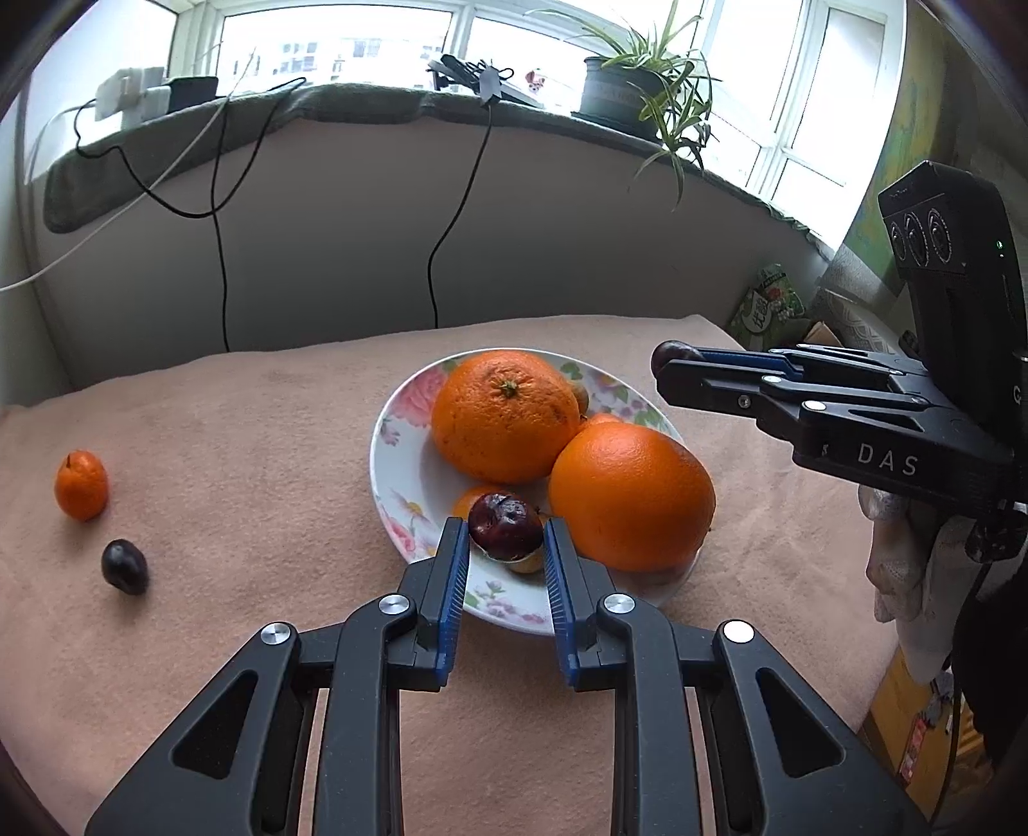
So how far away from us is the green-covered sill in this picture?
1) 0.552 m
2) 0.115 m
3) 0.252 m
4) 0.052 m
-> 3) 0.252 m
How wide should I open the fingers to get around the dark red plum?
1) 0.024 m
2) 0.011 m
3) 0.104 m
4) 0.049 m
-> 1) 0.024 m
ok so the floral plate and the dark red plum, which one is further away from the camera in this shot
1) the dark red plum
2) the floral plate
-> 2) the floral plate
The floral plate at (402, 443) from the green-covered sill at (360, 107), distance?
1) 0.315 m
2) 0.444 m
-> 1) 0.315 m
